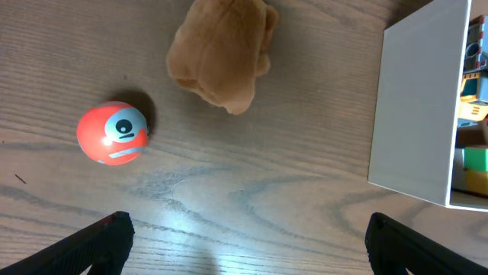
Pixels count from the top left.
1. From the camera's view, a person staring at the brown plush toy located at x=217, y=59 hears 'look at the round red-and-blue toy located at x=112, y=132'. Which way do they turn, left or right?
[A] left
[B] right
[A]
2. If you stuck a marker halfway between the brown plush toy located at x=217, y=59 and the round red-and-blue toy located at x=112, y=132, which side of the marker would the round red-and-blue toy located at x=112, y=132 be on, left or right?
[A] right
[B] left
[B]
